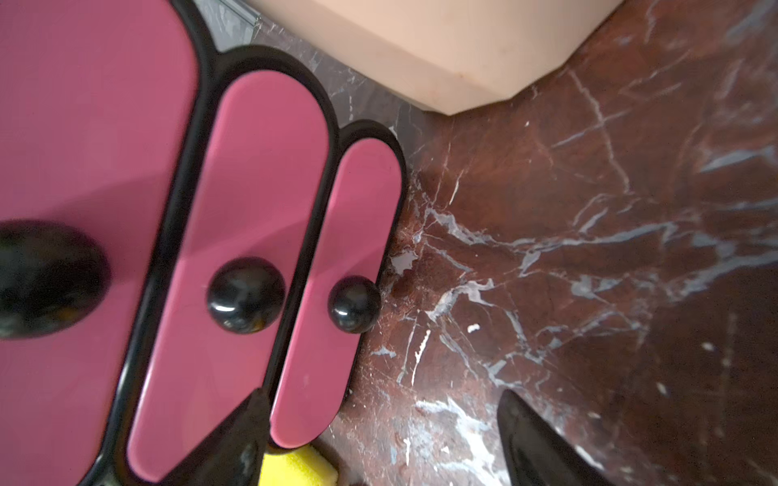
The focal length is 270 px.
Measured sideways from the fingers, the position of the yellow sponge at <301, 468> is five centimetres to the left.
The distance from the fingertips to the round black knob at <247, 284> is six centimetres.
Seen from the camera, the yellow sponge at <301, 468> lies at a depth of nineteen centimetres.
